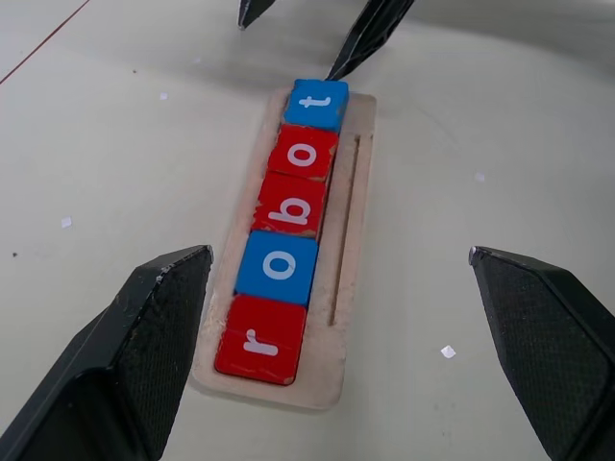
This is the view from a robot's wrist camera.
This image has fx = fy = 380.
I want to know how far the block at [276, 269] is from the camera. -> Around 6.5 in.
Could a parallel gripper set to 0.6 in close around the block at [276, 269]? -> No.
